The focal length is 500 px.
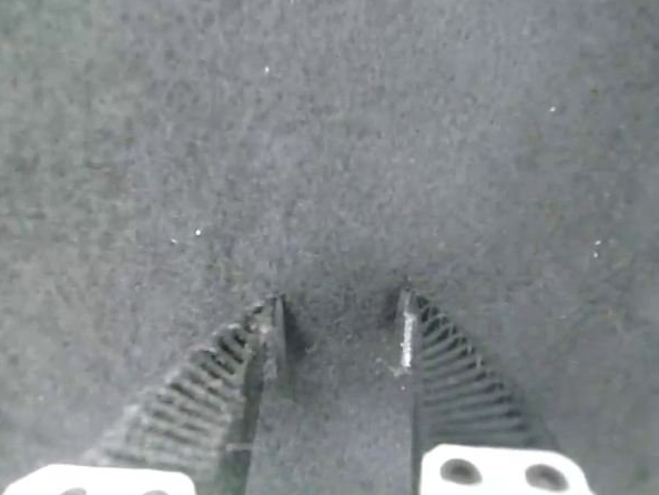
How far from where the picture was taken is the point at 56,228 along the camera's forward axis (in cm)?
11.2

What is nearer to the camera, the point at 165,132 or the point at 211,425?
the point at 211,425

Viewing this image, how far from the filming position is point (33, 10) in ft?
0.341

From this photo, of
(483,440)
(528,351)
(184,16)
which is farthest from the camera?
(528,351)

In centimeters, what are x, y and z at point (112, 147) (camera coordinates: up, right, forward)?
(2.2, -4.7, 11.0)

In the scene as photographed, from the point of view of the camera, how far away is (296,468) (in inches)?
5.06

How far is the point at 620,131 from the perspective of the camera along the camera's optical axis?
0.115m

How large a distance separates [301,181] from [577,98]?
0.211 ft

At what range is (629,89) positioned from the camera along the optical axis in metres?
0.113

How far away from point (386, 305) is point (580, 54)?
0.070m

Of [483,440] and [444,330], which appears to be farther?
[444,330]

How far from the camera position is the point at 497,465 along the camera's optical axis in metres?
0.077

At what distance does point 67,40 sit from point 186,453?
0.283 feet

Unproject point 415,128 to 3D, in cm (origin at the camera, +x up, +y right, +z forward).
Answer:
(2.7, 1.9, 11.3)

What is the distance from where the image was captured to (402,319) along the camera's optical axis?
11.2cm

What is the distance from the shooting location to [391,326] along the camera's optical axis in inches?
4.80

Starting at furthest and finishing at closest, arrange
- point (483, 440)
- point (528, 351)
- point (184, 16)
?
point (528, 351), point (184, 16), point (483, 440)

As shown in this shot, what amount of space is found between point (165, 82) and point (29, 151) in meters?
0.033

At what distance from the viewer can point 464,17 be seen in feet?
0.355

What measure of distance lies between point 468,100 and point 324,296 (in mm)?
55

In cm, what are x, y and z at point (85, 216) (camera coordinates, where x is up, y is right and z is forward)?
(0.7, -5.4, 11.2)

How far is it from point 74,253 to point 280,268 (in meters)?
0.046
